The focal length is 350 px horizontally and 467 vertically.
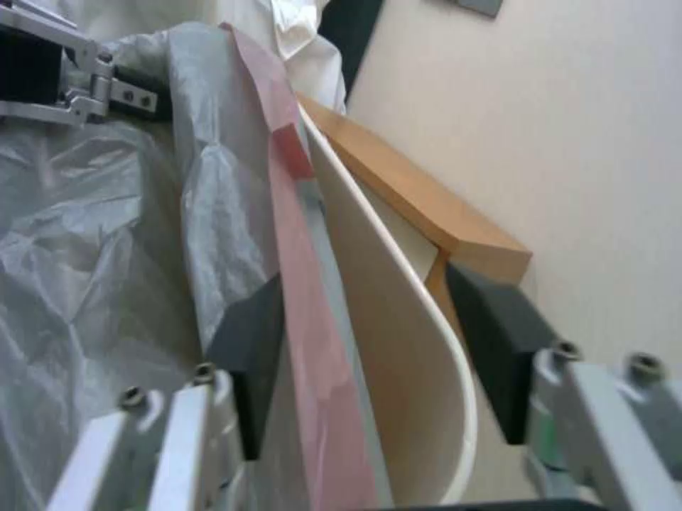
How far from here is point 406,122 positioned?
72.4 centimetres

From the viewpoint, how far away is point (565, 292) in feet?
1.760

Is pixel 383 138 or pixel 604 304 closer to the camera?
pixel 604 304

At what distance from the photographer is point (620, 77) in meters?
0.496

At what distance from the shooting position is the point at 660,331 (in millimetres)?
464

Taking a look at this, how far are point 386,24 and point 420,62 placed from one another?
0.391 feet

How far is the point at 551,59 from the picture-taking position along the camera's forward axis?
0.553 m

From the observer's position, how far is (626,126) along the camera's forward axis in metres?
0.491

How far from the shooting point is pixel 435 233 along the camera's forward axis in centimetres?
32.0

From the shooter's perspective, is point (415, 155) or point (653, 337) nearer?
point (653, 337)

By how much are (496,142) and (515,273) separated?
188 mm

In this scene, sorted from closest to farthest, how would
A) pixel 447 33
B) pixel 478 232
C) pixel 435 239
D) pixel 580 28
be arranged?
pixel 435 239, pixel 478 232, pixel 580 28, pixel 447 33

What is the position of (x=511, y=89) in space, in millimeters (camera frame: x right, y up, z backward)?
(292, 218, -592)

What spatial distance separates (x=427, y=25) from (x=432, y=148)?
191mm

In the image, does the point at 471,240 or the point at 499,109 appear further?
the point at 499,109

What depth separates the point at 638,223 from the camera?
480mm

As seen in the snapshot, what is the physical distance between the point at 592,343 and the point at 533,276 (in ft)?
0.358

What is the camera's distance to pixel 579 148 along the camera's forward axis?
20.75 inches

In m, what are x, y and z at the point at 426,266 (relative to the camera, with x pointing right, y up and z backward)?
(0.083, -0.006, -0.338)

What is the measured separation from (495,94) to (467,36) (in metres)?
0.107

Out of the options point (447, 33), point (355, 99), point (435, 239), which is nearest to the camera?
point (435, 239)

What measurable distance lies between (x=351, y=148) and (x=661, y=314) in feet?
1.485

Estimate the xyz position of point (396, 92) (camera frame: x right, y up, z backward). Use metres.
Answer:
(0.116, 0.267, -0.741)
